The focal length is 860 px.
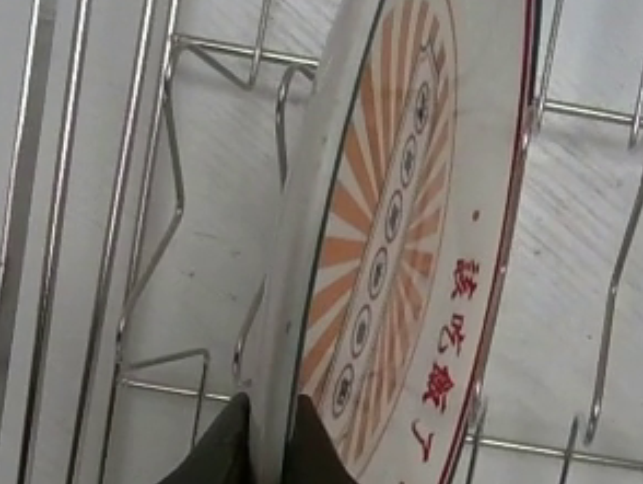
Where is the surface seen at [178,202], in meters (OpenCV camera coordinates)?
(-0.049, -0.013, 0.293)

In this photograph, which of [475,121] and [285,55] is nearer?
[475,121]

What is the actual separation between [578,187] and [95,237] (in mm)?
167

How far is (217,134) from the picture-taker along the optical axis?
294mm

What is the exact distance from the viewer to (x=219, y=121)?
0.964ft

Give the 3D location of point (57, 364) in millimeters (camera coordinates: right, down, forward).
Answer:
(-91, 42, 291)

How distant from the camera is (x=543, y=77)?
0.295 m

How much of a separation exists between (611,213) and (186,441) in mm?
167

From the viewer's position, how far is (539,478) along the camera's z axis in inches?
11.78

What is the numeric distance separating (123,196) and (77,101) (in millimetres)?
35

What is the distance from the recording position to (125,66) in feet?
0.959

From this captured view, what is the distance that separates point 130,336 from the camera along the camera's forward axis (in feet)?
0.962

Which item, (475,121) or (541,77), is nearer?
(475,121)

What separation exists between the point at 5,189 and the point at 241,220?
8.1 cm

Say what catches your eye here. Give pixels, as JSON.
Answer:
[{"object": "plate", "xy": [405, 222]}]

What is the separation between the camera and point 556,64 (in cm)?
29.8

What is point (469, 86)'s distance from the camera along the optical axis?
0.197 m
